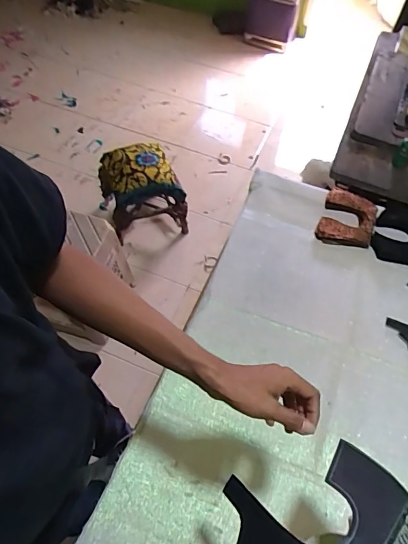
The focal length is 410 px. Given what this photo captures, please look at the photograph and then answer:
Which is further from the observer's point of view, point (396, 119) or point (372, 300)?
point (396, 119)

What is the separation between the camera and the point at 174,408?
0.77m

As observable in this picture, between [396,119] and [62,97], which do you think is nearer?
[396,119]

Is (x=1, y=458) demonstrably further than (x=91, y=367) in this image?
No

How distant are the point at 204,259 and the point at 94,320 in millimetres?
1384

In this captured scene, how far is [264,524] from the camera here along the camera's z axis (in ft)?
1.48

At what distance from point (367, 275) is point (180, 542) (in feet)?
2.22

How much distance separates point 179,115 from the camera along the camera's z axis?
232.4 centimetres

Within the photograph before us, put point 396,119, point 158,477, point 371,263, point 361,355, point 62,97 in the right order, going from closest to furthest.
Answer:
point 158,477, point 361,355, point 371,263, point 396,119, point 62,97

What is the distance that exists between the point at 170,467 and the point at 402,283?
2.151ft

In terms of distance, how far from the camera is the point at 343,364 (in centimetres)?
84.1

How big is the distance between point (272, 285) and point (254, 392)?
507 mm

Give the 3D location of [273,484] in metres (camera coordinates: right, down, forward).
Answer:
(0.120, 0.367, 0.703)

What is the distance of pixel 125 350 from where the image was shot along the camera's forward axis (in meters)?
1.59

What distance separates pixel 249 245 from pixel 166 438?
474 millimetres

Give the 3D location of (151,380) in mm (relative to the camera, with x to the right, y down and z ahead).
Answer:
(-194, 400, 1502)

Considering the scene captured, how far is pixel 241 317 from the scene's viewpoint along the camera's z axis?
2.899 feet

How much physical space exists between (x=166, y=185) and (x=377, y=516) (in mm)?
1349

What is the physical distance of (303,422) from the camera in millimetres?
463

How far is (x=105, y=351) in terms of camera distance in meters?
1.57

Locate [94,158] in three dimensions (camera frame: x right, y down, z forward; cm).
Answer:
(-55.8, -57.5, 207.0)

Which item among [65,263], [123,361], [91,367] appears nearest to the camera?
[65,263]

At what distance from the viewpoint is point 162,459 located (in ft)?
2.35
